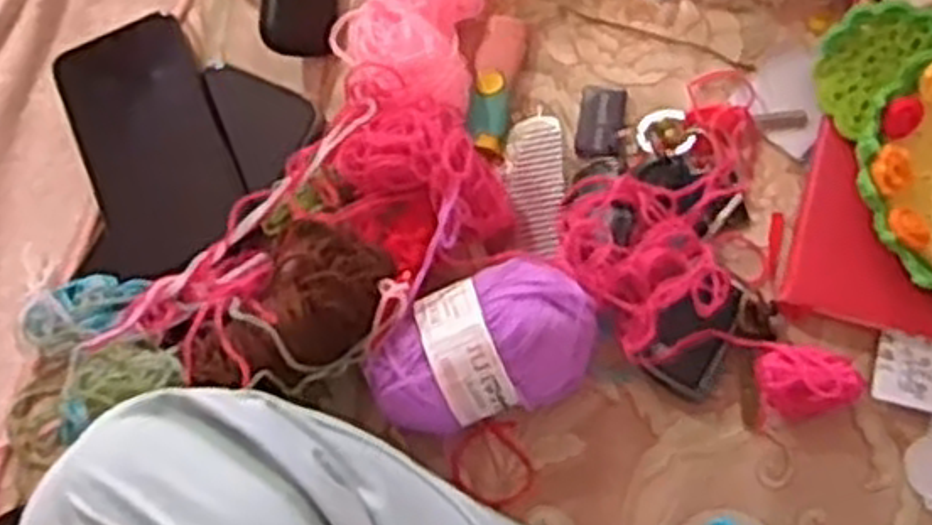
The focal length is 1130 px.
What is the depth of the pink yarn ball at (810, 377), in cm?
57.1
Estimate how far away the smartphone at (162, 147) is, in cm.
63.0
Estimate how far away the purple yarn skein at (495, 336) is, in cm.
56.8
